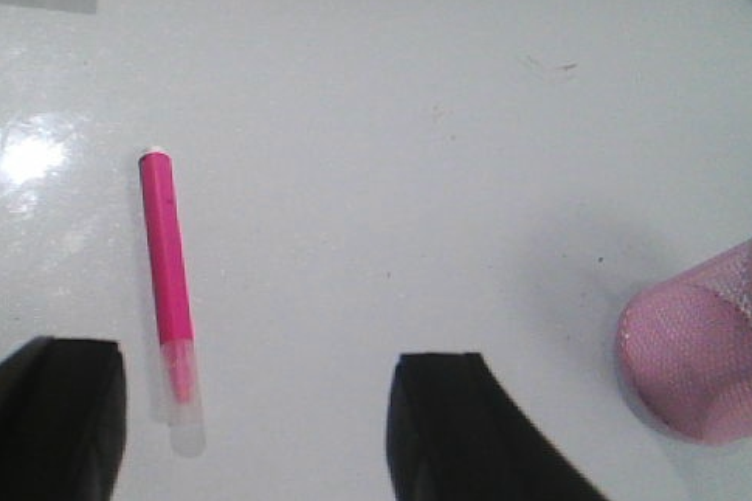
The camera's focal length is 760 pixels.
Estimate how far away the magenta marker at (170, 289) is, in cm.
34.9
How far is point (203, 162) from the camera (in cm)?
38.4
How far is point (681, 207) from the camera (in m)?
0.422
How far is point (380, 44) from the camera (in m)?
0.430
